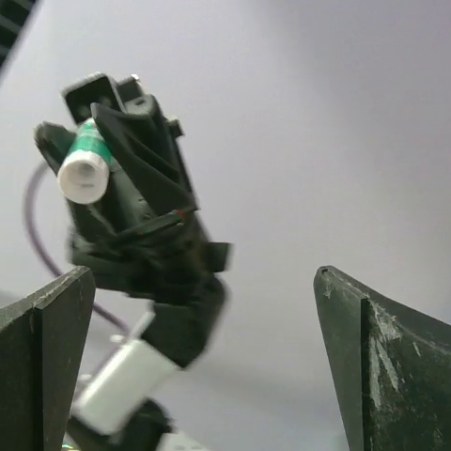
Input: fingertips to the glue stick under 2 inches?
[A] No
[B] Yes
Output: [A] No
